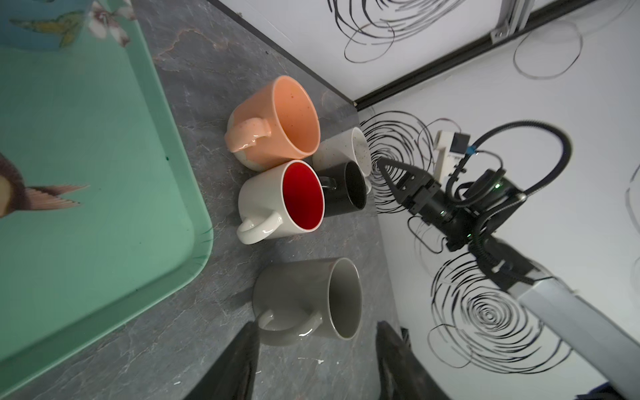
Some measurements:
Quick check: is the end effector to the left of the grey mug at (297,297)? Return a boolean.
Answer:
false
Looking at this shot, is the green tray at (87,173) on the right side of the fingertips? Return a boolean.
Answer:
false
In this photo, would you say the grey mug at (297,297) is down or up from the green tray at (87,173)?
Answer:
down
